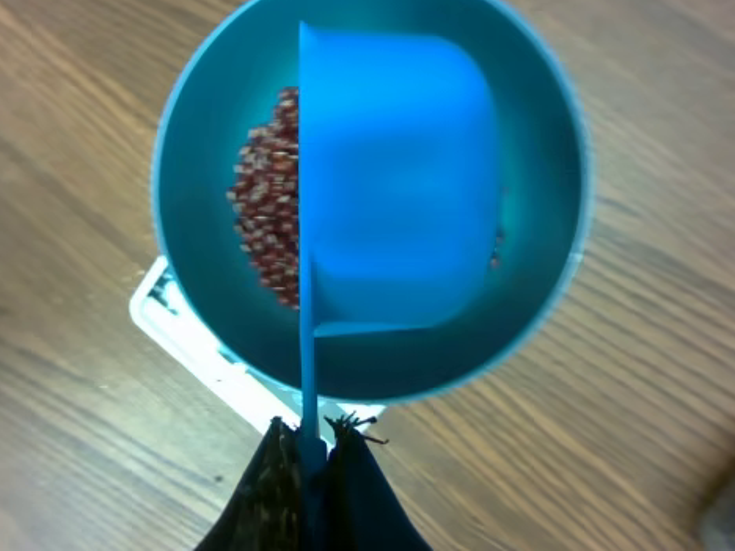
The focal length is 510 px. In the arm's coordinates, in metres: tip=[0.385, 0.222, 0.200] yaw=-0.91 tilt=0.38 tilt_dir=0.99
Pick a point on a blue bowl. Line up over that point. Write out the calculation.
Blue bowl: pixel (380, 368)
Where the gripper would land: (375, 299)
Error right in the picture ≈ 0.006 m
Error up in the picture ≈ -0.019 m
Picture right, in the arm's axes = (cos(yaw), sin(yaw)) = (cos(-0.91), sin(-0.91)) = (0.614, -0.790)
Picture up, in the arm's axes = (-sin(yaw), cos(yaw)) = (0.790, 0.614)
Move = error right × picture right + error up × picture up = 0.006 × (0.614, -0.790) + (-0.019) × (0.790, 0.614) = (-0.011, -0.016) m
Target = tip + move = (0.385, 0.222) + (-0.011, -0.016) = (0.374, 0.206) m
Length of the move = √((-0.011)² + (-0.016)²) = 0.019 m
Lined up to begin with (within 0.02 m)? 0.019 < 0.02, so yes
